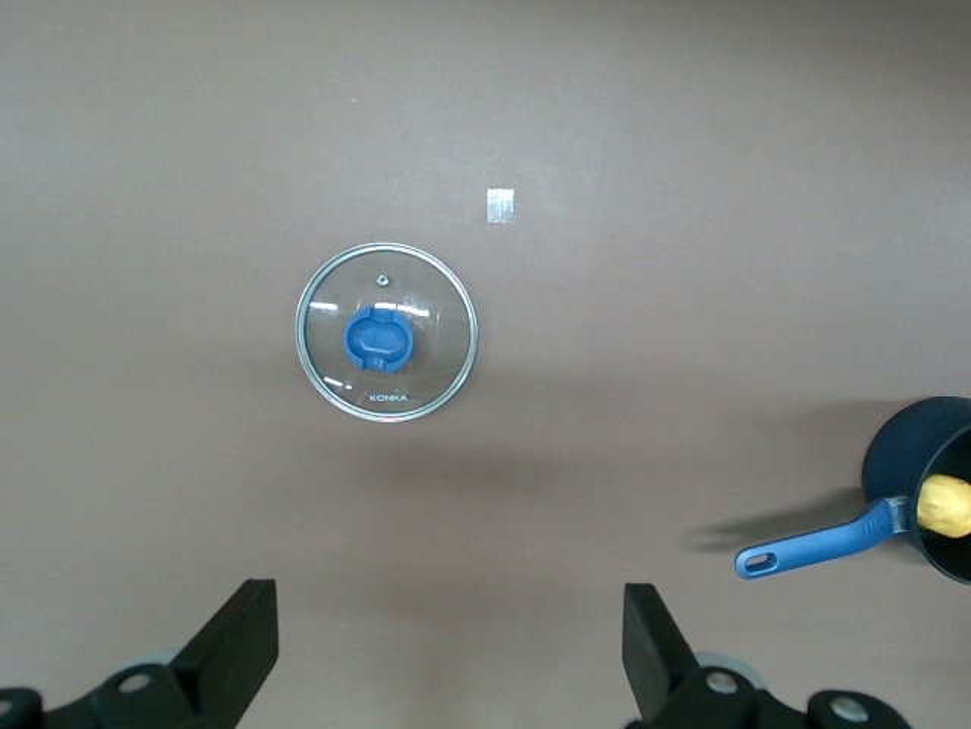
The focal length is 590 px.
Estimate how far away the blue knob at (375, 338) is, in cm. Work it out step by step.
True size ~ 6.0 cm
Edges: (345, 333), (413, 345)
Size in the image = sqrt((413 - 345)**2 + (345 - 333)**2) = 69 px
Distance = focal length * true size / size in the image = 590 * 6.0 / 69 = 51.3 cm
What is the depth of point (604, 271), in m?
0.560
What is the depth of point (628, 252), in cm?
55.7
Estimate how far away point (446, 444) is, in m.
0.588
